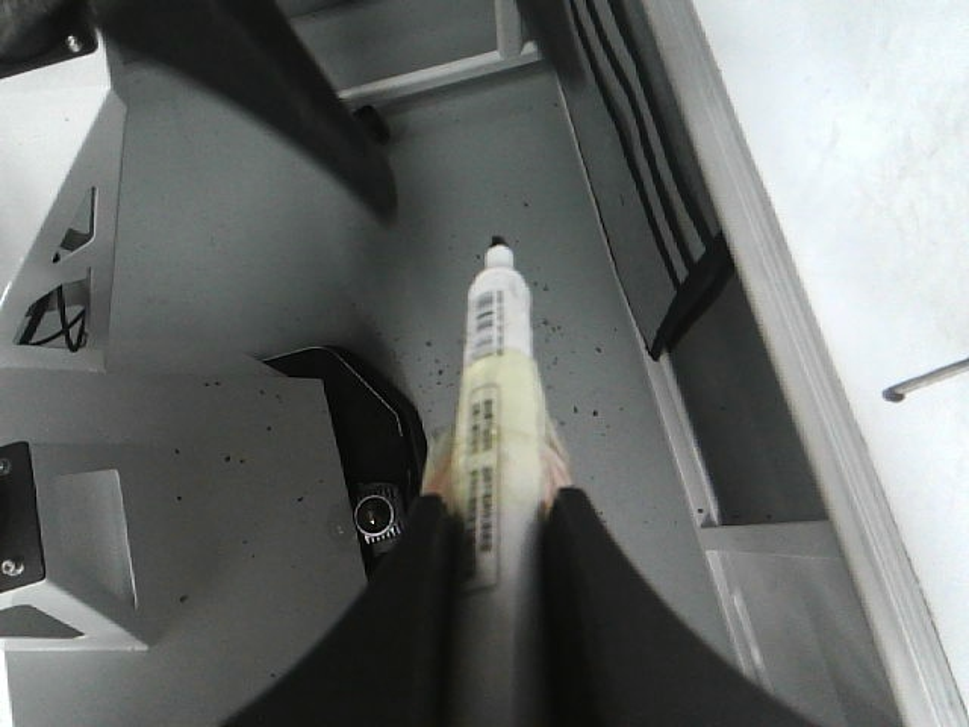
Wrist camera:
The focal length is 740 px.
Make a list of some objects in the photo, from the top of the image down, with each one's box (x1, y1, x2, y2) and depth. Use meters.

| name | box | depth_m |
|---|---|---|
| thin metal rod | [339, 41, 541, 105] | 1.214 |
| thin metal rod | [883, 359, 969, 403] | 0.245 |

